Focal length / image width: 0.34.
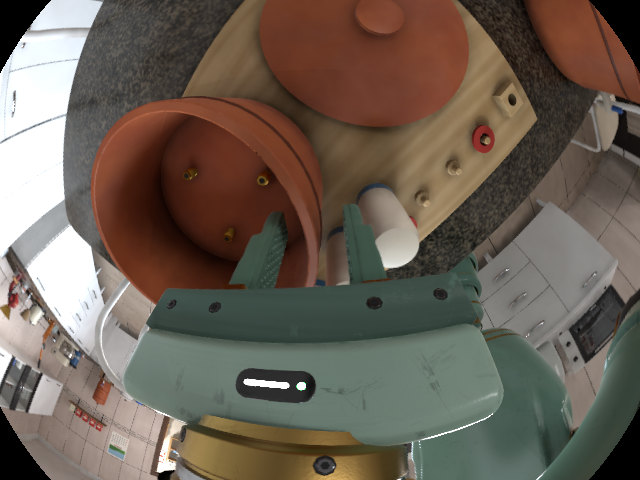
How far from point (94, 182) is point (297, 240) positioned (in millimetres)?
230

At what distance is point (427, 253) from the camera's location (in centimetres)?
30.8

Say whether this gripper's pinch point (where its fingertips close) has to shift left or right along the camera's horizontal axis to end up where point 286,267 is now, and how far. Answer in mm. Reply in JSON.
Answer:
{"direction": "left", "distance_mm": 34}

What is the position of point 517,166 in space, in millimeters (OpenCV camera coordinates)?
(292, -109, 214)

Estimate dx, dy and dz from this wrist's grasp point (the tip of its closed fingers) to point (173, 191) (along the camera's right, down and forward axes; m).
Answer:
(-0.182, -0.047, 0.076)

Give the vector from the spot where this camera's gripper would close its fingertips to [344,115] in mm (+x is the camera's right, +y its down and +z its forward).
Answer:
(27, -106, 33)

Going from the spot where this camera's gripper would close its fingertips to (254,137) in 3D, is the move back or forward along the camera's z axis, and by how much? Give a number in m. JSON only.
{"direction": "back", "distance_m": 0.056}

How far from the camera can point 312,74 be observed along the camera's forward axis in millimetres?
158

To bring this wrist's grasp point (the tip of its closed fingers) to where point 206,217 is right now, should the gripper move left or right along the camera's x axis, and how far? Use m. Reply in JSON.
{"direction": "left", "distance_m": 0.140}

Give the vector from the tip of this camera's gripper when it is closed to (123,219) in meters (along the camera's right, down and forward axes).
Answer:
(-0.204, -0.008, 0.011)

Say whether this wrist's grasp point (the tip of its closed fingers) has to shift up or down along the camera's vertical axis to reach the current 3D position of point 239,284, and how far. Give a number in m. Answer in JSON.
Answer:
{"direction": "down", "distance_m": 0.033}

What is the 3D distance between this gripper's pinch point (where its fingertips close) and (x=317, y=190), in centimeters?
2.9

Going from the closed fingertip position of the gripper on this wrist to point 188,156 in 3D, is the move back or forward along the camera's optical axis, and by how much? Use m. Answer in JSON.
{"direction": "forward", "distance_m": 0.051}

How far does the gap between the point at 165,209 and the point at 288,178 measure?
9.01 inches

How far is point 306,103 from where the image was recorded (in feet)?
0.592

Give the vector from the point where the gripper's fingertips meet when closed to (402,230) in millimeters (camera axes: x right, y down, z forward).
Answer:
(69, 7, 11)

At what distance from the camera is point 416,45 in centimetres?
13.0

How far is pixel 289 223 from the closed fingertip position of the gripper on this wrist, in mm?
104

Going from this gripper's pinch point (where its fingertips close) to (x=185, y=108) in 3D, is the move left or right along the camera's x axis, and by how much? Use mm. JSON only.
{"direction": "left", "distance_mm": 67}

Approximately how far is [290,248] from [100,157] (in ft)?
0.749
